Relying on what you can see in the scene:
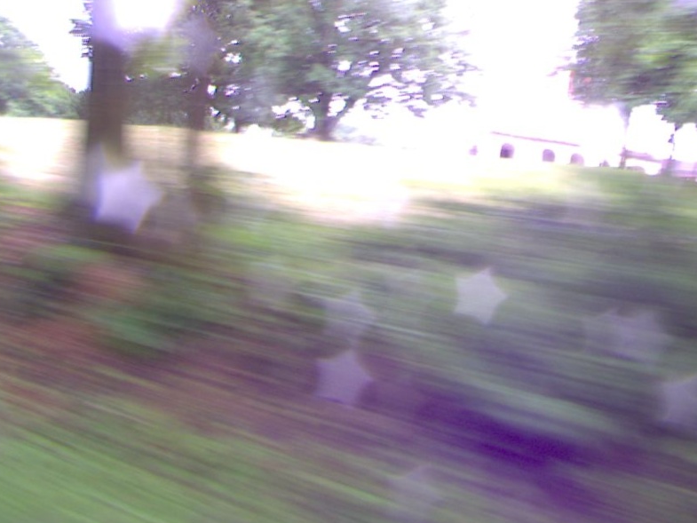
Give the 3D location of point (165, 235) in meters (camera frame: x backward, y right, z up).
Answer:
(-6.31, -1.22, 0.18)

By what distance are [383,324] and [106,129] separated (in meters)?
2.45

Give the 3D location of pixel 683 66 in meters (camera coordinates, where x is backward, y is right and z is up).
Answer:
(-30.63, 12.36, 6.96)

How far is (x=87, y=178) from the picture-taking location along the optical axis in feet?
23.7

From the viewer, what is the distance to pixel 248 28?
3066 inches

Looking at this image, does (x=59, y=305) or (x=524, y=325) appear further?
(x=59, y=305)

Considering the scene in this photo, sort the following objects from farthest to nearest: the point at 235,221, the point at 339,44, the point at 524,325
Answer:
the point at 339,44 → the point at 235,221 → the point at 524,325

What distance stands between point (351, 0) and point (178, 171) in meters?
66.8

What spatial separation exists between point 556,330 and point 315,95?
6847 centimetres

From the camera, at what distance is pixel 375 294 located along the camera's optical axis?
241 inches

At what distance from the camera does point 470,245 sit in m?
6.06

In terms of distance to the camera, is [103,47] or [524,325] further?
[103,47]

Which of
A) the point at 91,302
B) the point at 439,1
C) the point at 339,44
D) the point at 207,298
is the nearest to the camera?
the point at 207,298

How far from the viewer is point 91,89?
7228 millimetres

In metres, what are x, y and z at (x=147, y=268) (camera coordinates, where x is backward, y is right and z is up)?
(-6.56, -1.37, -0.04)

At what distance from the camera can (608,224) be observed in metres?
5.82

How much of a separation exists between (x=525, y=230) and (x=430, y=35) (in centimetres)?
7002

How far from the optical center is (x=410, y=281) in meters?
6.10

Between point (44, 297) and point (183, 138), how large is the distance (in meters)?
1.59

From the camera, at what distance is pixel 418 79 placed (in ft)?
241

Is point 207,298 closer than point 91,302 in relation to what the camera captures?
Yes

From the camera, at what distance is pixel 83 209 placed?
7.21m

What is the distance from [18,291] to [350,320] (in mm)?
3143
